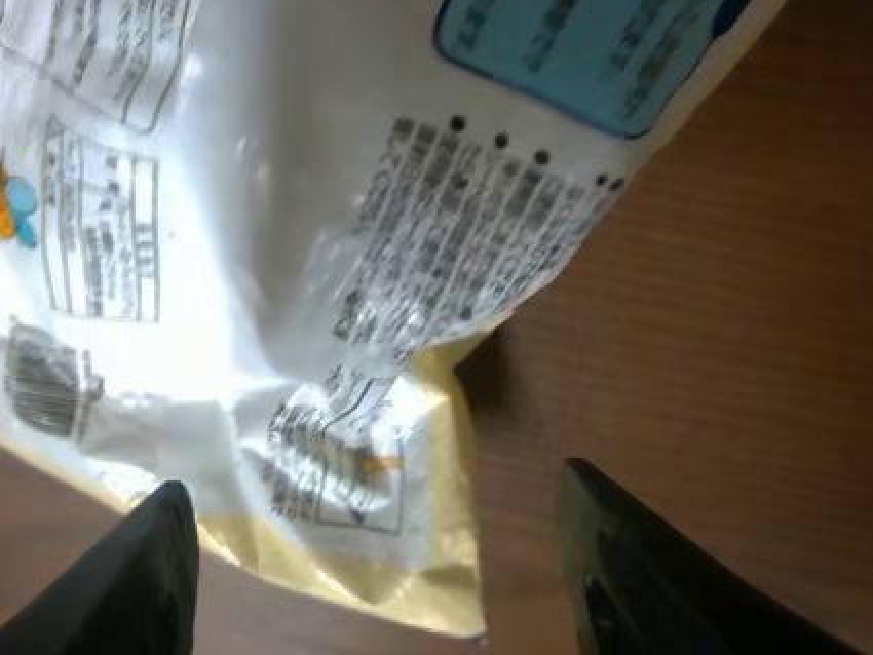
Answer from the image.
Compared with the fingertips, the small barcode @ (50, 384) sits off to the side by 0.06 metres to the left.
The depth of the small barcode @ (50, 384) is 0.14 metres.
